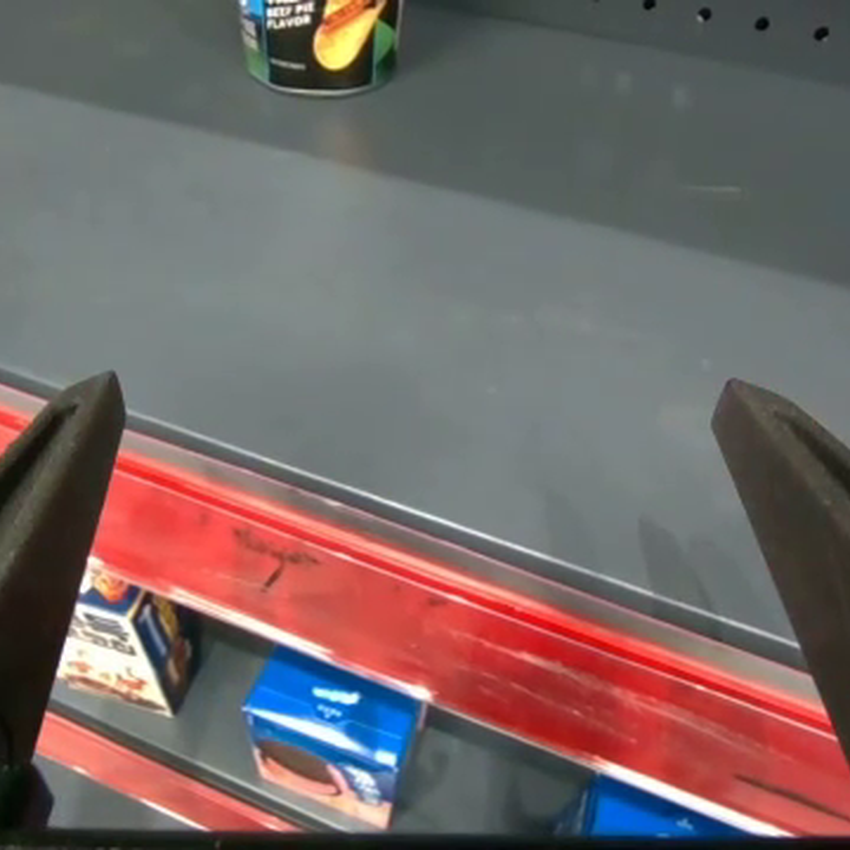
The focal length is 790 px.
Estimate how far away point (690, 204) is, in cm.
26.8
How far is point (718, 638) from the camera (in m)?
0.166
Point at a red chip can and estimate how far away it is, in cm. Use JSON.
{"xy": [322, 43], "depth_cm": 29.8}
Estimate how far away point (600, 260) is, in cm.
24.6
